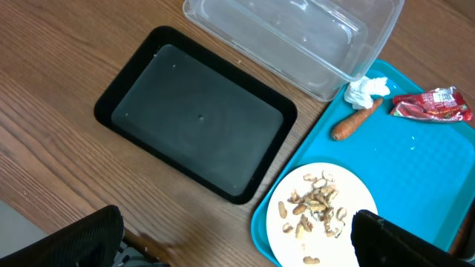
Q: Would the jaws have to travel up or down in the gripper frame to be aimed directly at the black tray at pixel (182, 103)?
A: down
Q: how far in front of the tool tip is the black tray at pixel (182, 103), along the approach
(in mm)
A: approximately 310 mm
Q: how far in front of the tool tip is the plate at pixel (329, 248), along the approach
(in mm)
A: approximately 193 mm
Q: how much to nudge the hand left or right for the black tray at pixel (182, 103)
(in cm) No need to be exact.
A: left: 9 cm
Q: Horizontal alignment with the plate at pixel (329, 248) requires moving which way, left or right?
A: right
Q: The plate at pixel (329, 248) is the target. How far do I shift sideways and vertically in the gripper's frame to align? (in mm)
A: right: 146 mm, then down: 261 mm
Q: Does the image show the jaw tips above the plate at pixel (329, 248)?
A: yes
